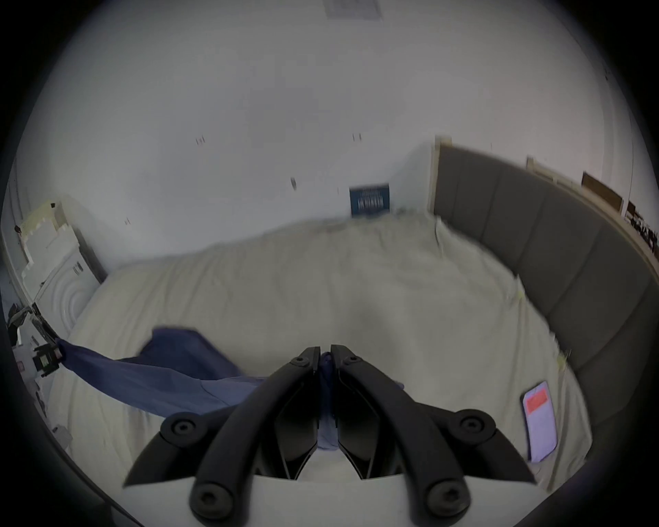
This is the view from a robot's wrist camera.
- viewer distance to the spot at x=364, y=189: 77.3 cm
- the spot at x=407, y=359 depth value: 29.7 cm
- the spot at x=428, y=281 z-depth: 42.7 cm
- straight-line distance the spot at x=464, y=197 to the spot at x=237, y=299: 75.3 cm
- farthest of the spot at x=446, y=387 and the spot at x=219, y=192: the spot at x=219, y=192
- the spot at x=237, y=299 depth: 48.2 cm
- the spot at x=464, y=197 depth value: 51.6 cm
